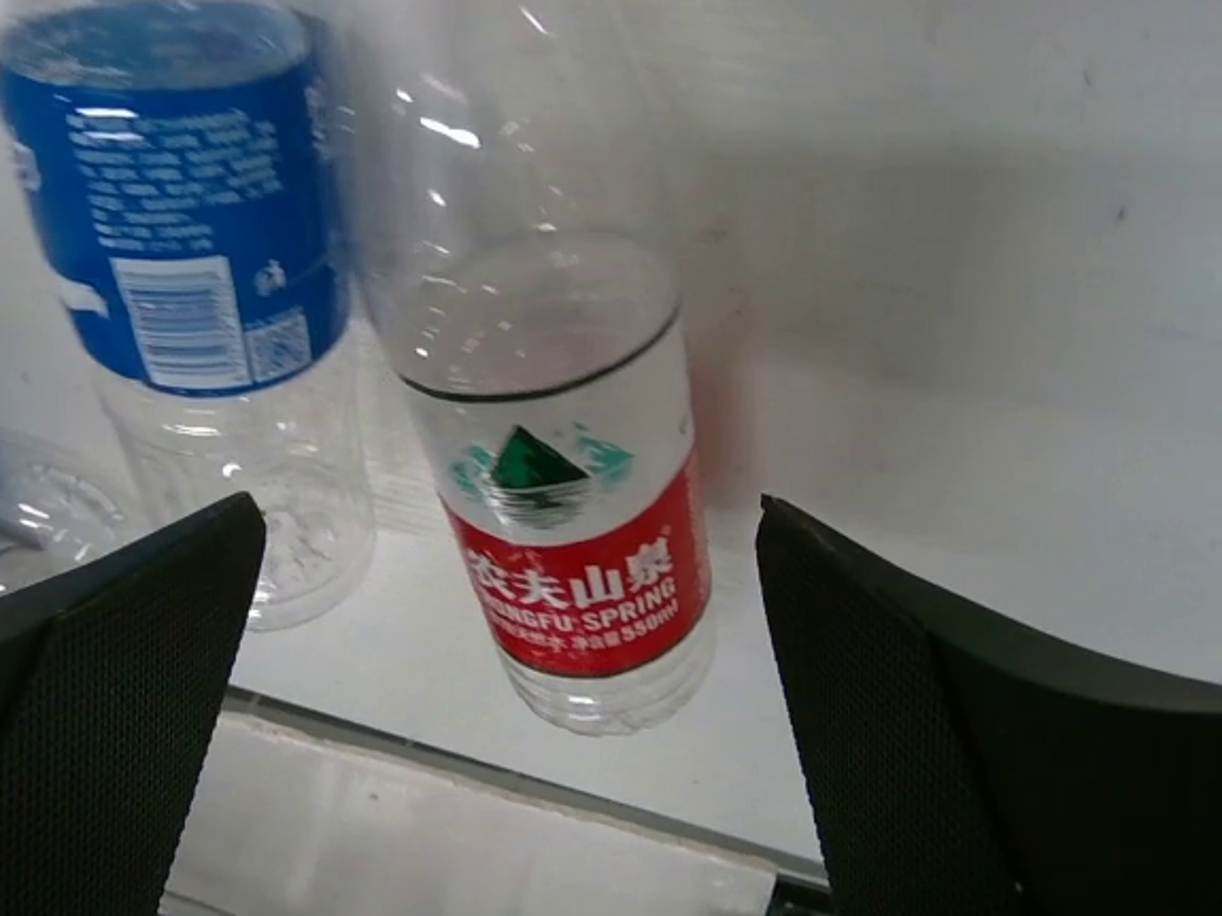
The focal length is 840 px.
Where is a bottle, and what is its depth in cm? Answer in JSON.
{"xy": [162, 86], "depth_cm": 14.6}
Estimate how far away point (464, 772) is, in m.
0.42
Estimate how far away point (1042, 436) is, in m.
0.20
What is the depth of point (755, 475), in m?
0.23
